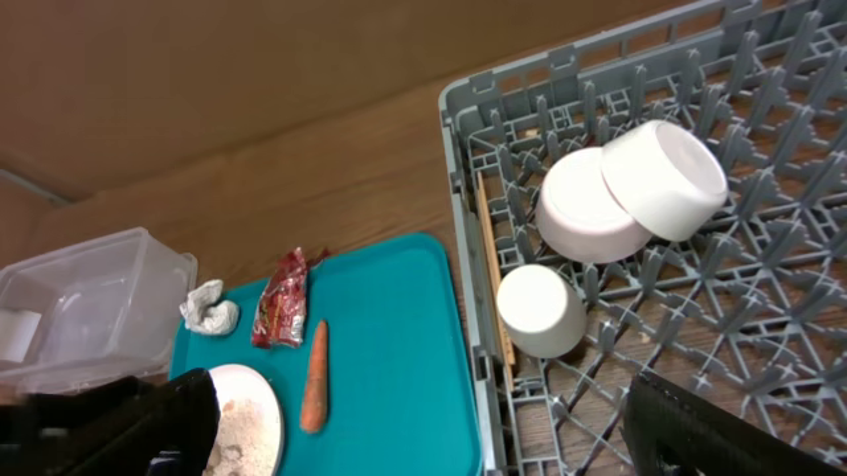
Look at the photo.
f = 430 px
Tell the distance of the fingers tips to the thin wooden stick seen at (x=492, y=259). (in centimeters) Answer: 40.2 cm
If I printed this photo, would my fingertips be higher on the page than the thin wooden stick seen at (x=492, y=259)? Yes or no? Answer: No
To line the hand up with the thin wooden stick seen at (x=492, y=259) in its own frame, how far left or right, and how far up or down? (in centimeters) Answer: Right: 8.0 cm and down: 15.6 cm
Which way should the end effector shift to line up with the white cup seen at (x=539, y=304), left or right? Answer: Right
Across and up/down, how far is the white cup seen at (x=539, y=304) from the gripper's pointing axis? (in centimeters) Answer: Right: 9.3 cm and down: 11.9 cm
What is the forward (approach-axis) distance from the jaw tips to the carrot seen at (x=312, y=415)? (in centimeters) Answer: 27.2 cm
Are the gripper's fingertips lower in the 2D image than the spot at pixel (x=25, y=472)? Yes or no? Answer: No
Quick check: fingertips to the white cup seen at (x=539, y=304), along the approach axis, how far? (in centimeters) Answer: 21.5 cm
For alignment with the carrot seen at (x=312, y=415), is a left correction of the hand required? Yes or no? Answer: Yes
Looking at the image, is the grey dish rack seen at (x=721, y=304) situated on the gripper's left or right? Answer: Right
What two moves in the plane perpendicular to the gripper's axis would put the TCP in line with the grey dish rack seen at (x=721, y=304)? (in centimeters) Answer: Right: 28.0 cm and down: 15.2 cm
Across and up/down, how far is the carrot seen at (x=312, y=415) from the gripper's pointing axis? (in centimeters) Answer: Left: 11.9 cm and down: 30.2 cm
